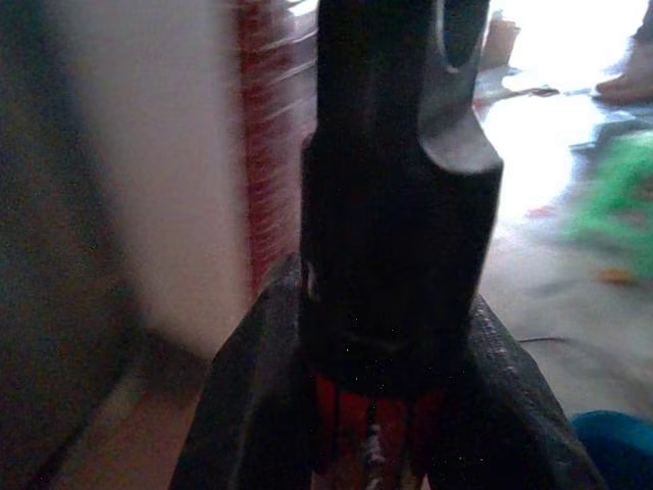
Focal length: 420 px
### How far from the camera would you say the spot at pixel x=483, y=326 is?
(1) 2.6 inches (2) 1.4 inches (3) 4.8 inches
1

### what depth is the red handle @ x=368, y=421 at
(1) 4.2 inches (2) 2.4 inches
2

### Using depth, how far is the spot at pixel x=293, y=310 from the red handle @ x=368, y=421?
0.8 inches

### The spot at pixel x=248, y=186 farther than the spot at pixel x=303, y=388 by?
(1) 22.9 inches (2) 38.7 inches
1

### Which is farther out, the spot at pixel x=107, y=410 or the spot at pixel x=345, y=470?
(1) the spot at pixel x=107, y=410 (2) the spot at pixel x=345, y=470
1

